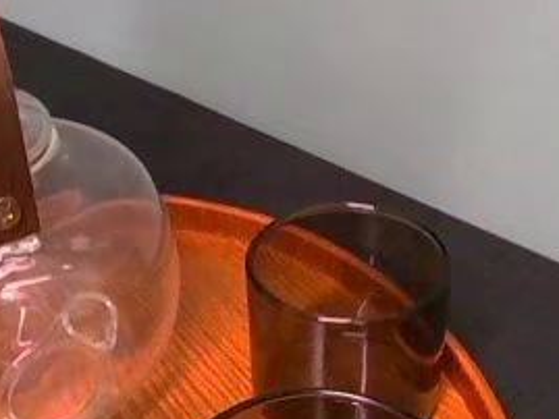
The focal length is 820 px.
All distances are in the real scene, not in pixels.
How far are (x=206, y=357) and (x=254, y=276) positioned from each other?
68mm

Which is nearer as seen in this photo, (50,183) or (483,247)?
(50,183)

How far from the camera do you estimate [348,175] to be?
448 mm

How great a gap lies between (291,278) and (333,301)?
2.1 centimetres

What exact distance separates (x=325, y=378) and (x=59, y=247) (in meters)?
0.091

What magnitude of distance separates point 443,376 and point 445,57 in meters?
0.165

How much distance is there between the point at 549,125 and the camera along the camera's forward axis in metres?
0.362

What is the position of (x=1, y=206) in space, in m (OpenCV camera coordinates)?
(-0.075, -0.001, 0.222)

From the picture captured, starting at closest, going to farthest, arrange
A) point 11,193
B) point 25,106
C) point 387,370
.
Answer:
point 11,193
point 387,370
point 25,106

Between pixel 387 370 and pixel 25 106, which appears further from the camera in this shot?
pixel 25 106

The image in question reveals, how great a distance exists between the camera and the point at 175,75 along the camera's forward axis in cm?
55.9

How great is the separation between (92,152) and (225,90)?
0.245 metres

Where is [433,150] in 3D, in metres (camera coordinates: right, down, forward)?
(0.078, -0.030, 0.416)

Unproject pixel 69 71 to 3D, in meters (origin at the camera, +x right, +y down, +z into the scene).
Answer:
(-0.149, -0.098, 0.590)

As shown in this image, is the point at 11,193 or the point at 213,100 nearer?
the point at 11,193

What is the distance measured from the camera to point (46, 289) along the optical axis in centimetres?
24.0

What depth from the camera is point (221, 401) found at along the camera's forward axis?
0.292m

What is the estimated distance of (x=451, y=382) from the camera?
0.291 meters

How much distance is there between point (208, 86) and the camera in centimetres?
53.8

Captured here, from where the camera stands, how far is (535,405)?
0.291 m

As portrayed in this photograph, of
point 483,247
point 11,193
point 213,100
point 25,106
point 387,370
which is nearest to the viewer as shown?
point 11,193

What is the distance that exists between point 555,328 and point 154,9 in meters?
0.346

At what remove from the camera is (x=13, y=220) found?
0.744 feet
